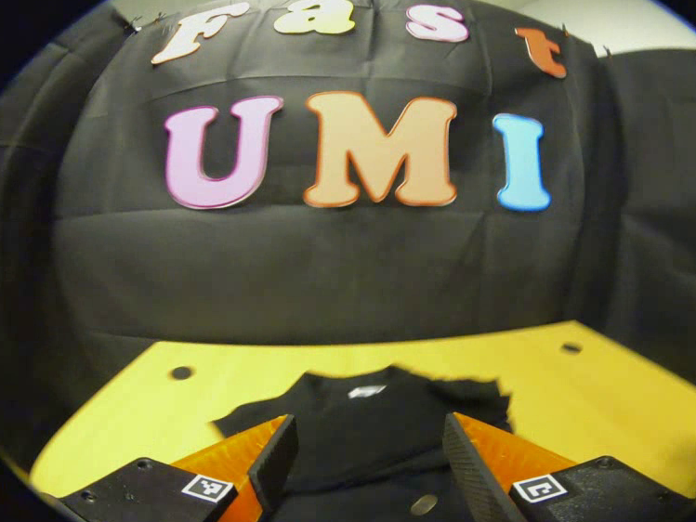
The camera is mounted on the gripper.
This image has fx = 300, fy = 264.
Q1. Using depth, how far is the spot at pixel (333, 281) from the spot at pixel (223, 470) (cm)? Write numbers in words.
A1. fifty-six centimetres

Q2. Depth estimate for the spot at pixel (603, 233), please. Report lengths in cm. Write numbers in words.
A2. sixty-three centimetres

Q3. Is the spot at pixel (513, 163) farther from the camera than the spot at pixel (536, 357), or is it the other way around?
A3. the spot at pixel (513, 163)

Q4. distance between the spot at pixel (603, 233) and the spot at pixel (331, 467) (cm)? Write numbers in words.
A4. ninety-five centimetres

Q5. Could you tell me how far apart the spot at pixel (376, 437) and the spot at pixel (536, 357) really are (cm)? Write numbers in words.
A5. forty-four centimetres

